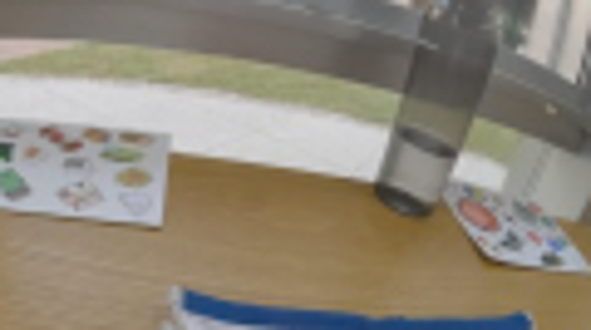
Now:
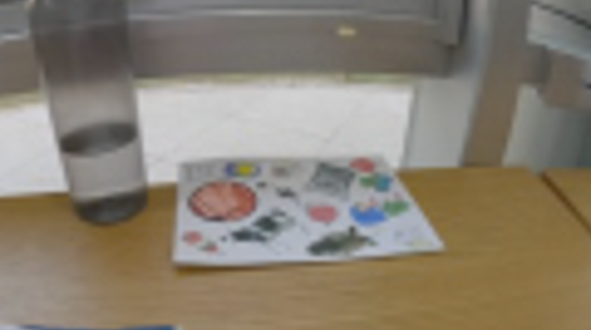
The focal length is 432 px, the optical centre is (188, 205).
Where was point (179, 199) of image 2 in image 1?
[452, 208]
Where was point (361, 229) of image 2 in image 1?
[556, 252]
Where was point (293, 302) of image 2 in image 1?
[550, 294]
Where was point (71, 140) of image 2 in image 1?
[425, 138]
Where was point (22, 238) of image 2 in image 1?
[348, 216]
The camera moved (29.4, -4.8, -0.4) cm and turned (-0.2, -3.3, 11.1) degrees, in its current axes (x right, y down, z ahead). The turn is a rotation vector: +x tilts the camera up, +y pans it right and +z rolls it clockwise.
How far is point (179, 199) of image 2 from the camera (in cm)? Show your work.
Match in image 1: (452, 208)
Lens distortion: too large to triangulate
Depth by eye ≈ 36.9 cm
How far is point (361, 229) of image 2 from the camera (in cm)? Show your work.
Match in image 1: (556, 252)
Lens distortion: too large to triangulate
Depth by eye ≈ 31.9 cm
